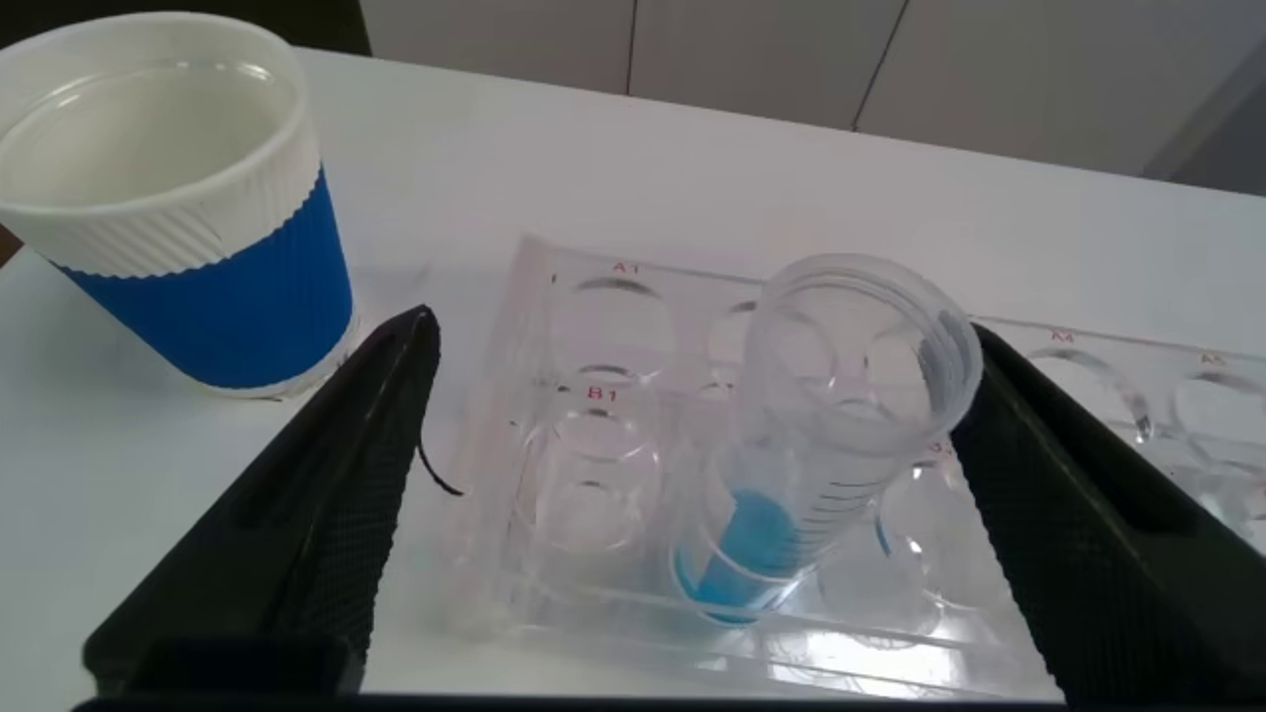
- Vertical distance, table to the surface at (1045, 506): 0.108 m.
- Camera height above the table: 0.184 m.
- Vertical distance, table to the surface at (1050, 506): 0.109 m.
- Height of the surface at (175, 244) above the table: 0.073 m.
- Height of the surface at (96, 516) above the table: 0.000 m.
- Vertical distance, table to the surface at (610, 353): 0.063 m.
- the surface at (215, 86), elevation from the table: 0.081 m.
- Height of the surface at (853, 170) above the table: 0.000 m.
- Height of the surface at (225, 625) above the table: 0.116 m.
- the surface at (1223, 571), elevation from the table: 0.120 m.
